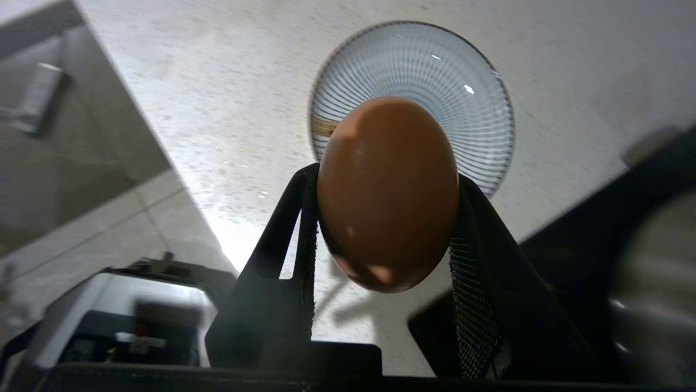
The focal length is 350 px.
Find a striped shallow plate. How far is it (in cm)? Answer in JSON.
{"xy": [412, 81], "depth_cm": 32.6}
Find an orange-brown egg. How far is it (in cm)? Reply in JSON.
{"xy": [389, 191], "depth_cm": 8.8}
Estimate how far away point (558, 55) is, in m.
0.363
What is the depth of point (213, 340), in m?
0.067
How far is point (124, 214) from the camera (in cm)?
106.1
